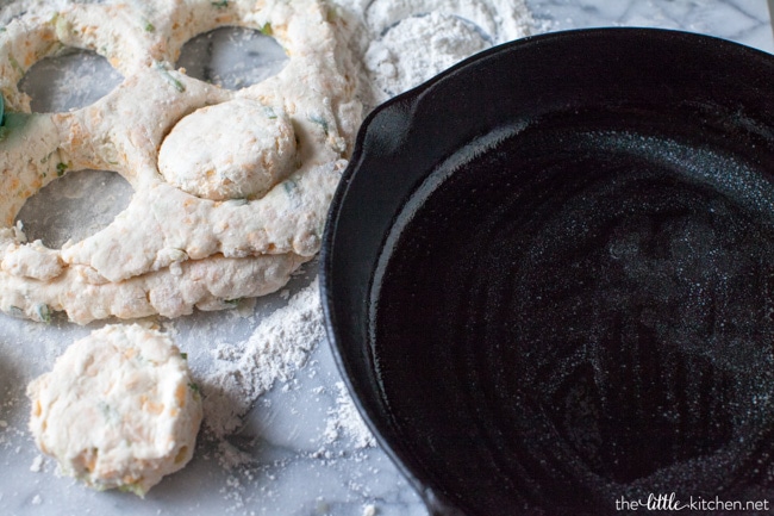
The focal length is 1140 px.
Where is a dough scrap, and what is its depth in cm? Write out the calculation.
Position in the image: (118, 409)
Edges: (30, 426), (199, 395)
Span in the image = √((199 - 30)² + (426 - 395)²) = 172 px
True span ≈ 6.8 cm
Depth = focal length × true span / span in the image = 1140 × 6.8 / 172 = 45.1 cm
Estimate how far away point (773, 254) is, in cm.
51.0
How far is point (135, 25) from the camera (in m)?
0.550
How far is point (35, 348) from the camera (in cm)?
49.6
